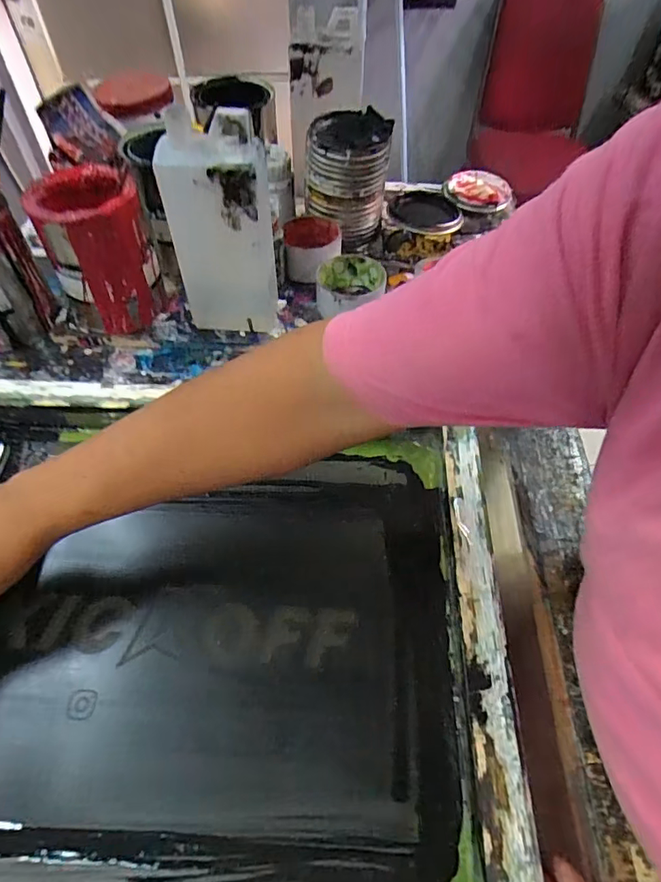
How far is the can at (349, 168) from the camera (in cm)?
66.0
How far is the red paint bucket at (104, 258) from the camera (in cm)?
56.1
